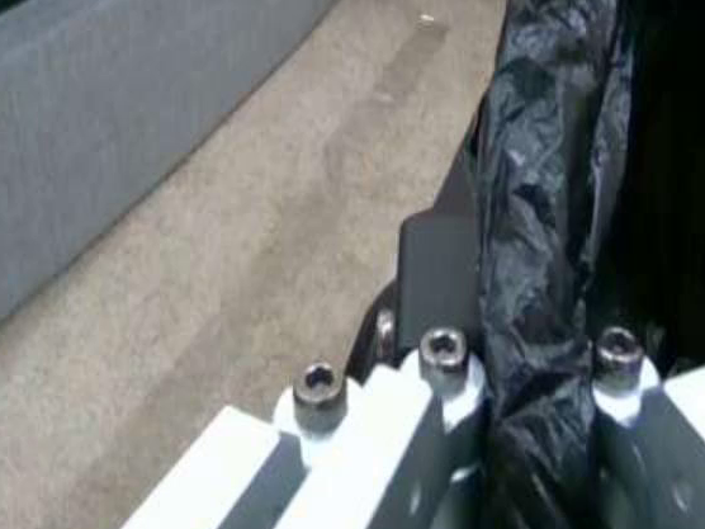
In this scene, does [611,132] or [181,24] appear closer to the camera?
[611,132]

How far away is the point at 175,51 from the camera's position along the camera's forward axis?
25.82 inches

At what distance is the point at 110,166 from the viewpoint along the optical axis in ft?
2.048

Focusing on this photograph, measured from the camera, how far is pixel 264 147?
29.23 inches

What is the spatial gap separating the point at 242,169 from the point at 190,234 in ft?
0.314

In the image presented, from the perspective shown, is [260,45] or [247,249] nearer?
[247,249]

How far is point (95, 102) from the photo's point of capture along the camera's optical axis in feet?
1.924

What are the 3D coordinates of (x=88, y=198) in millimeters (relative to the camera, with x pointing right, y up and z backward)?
(-244, 48, -612)

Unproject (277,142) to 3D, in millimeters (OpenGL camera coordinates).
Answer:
(-87, 110, -750)

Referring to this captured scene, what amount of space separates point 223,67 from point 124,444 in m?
0.350

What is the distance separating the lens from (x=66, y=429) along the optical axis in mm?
523

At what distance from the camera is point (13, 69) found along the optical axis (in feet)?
1.675

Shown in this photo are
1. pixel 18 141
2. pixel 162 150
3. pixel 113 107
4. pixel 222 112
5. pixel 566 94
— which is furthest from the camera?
pixel 222 112

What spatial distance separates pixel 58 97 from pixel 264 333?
0.754 ft

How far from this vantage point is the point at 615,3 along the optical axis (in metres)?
0.105

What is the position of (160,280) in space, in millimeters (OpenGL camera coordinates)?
(-178, -10, -616)

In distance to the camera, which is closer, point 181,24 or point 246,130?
point 181,24

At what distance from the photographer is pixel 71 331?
580 mm

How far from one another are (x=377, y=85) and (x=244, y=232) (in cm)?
27.3

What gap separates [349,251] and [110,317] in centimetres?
22.3

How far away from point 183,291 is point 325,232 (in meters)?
0.146

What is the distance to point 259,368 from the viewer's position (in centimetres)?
56.0

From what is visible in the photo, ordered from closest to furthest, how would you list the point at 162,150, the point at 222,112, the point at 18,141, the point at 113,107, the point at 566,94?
1. the point at 566,94
2. the point at 18,141
3. the point at 113,107
4. the point at 162,150
5. the point at 222,112
